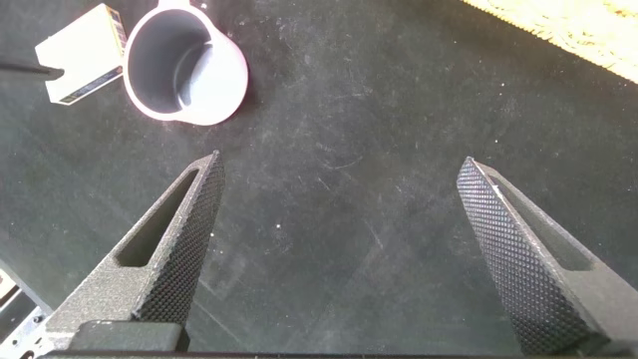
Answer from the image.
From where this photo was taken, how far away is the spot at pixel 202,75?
That's 29.9 centimetres.
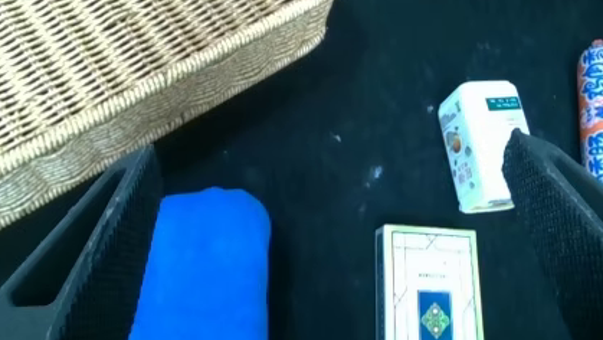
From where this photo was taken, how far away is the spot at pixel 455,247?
That's 28.6 centimetres.
